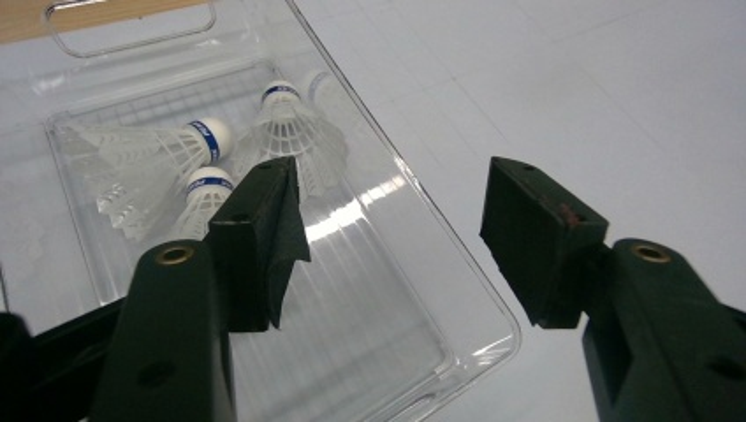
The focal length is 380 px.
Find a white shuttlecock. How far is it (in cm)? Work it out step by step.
Location: (291, 130)
Endpoints: (254, 125), (343, 168)
Apparent span = sqrt((343 - 254)**2 + (168 - 125)**2) = 99 px
Actual span ~ 5.8 cm
Depth = focal length * actual span / apparent span = 380 * 5.8 / 99 = 22.3 cm
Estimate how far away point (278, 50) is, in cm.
29.5
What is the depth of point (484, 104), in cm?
30.1
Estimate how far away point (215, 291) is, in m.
0.067
